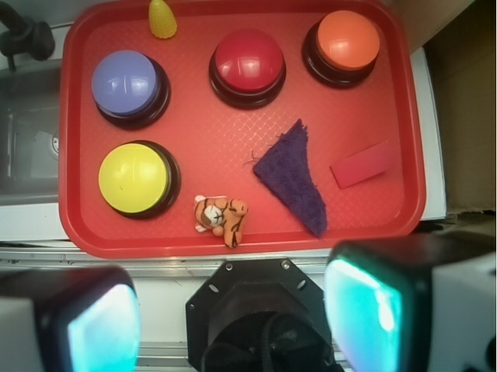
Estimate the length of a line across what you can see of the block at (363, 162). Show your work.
Physical size ≈ 3.2 cm
Endpoints: (359, 151), (371, 178)
Apparent size = sqrt((371 - 359)^2 + (178 - 151)^2) = 30 px
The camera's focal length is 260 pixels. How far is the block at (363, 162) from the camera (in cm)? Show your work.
Depth = focal length * physical size / apparent size = 260 * 3.2 / 30 = 27.7 cm
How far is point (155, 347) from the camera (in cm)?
27.5
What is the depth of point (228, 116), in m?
0.29
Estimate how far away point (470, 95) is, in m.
0.27
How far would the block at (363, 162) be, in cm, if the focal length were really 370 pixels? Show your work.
Depth = focal length * physical size / apparent size = 370 * 3.2 / 30 = 39.5 cm
